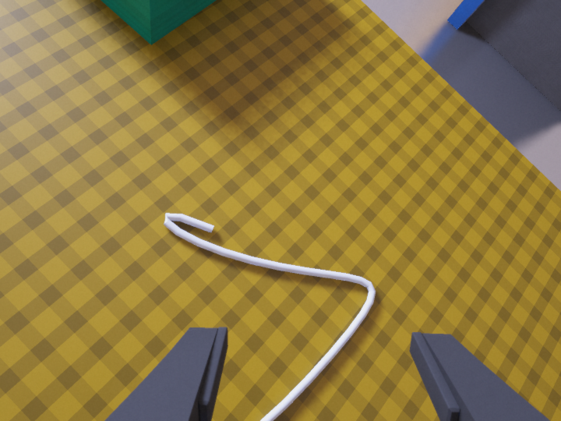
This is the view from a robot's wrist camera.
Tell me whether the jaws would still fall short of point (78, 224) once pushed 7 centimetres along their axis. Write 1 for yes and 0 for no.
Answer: 1
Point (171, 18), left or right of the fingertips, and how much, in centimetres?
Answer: 7.9 centimetres to the left
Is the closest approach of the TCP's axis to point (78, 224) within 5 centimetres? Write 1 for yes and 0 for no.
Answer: 0
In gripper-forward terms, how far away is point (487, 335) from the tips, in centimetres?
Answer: About 12.4 centimetres
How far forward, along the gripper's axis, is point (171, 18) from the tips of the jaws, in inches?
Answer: About 7.0 inches
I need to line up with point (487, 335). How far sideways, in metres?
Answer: 0.113 metres to the right
